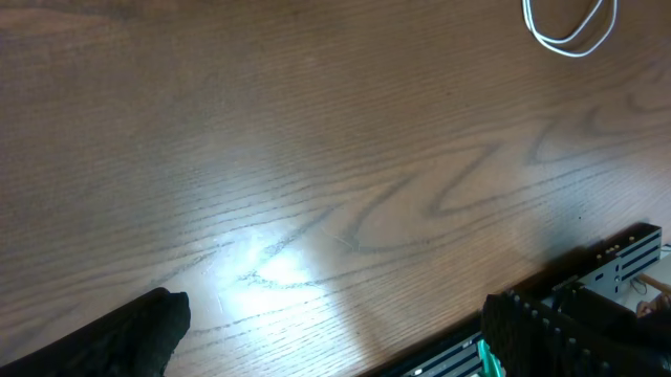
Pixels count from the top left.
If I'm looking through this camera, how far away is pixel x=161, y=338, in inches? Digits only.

3.6

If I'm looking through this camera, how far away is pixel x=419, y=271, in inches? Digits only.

14.6

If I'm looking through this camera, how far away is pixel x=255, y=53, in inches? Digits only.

10.3

